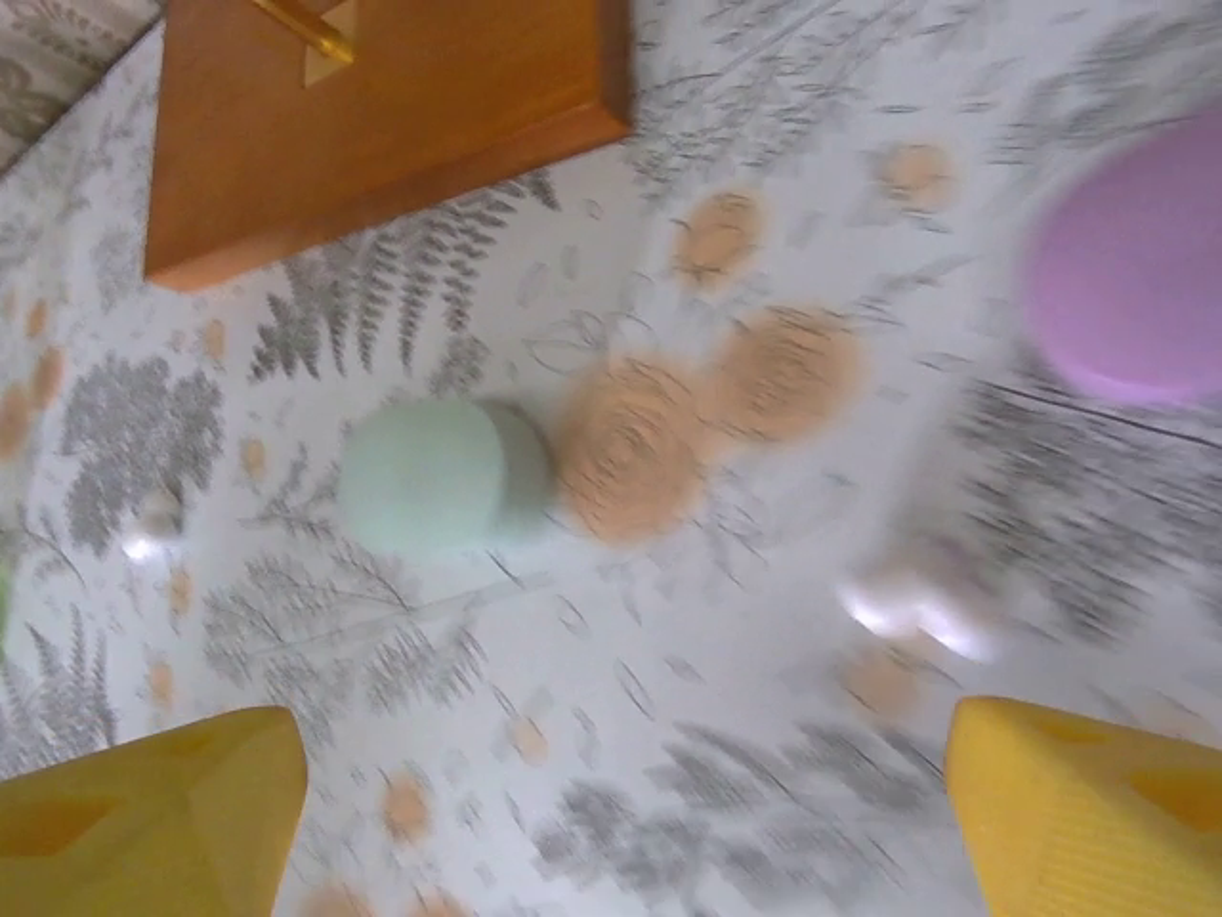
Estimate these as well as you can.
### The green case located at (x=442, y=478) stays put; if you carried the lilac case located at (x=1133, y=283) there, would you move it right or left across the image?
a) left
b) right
a

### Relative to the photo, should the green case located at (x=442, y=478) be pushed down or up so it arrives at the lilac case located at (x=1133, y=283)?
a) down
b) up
b

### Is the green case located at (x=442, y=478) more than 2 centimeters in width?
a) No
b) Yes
b

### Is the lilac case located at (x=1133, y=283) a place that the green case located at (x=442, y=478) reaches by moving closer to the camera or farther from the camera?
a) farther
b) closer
b

